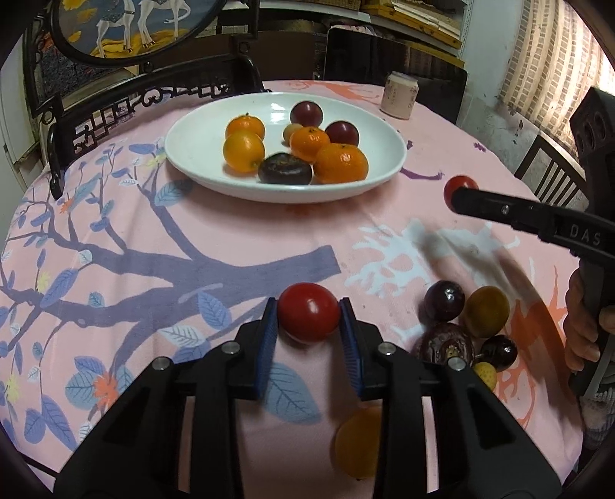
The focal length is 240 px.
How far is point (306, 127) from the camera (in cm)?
20.7
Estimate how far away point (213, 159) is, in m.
0.213
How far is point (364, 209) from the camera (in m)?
0.196
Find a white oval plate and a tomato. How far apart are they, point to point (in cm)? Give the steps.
White oval plate: pixel (195, 141), depth ≈ 22.3 cm
Tomato: pixel (308, 311), depth ≈ 10.6 cm
Gap in the image plane ≈ 19.1 cm
Depth gap = 22.3 - 10.6 = 11.7 cm
Total distance = √(gap in the image plane² + depth gap²) = √(19.1² + 11.7²) = 22.4 cm
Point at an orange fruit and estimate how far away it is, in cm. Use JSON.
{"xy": [340, 163], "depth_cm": 17.3}
